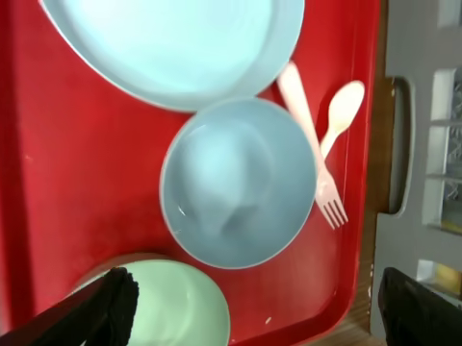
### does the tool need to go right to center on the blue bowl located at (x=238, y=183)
no

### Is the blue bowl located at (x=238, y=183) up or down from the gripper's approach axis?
down

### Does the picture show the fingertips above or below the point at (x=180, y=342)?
above

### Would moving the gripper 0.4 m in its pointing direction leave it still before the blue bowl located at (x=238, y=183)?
no

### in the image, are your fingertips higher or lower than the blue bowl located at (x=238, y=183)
lower

